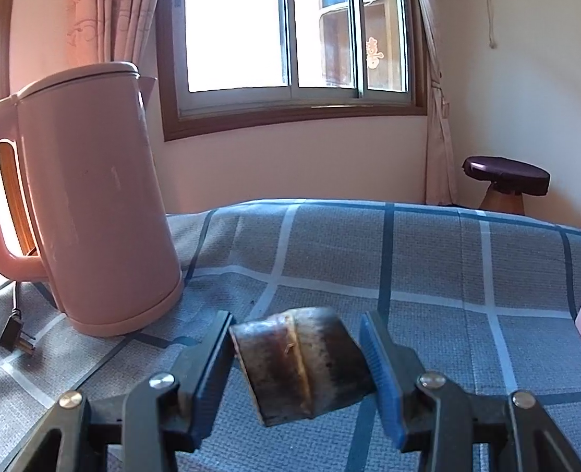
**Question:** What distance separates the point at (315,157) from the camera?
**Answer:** about 1.441 metres

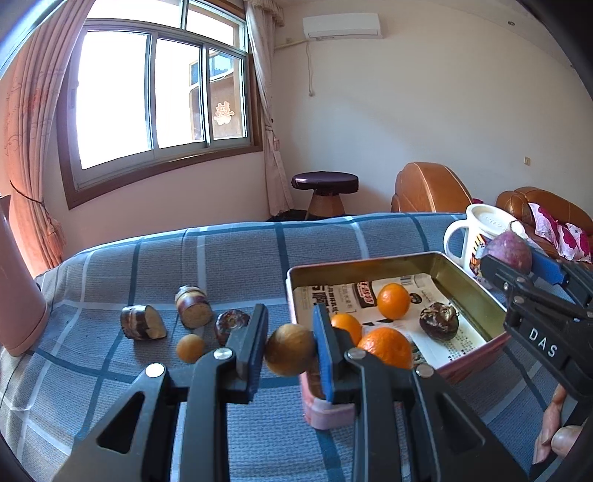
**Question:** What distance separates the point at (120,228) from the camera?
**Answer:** about 0.939 metres

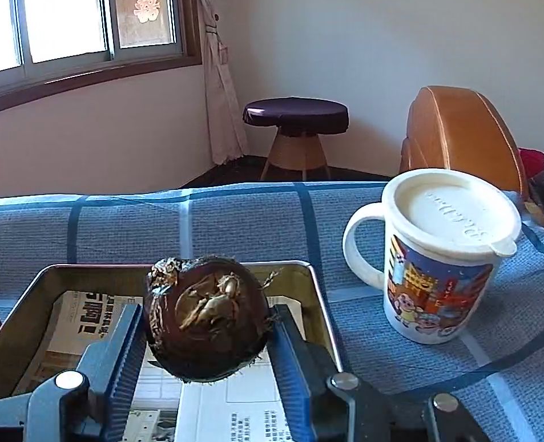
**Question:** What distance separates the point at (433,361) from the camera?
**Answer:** about 0.217 metres

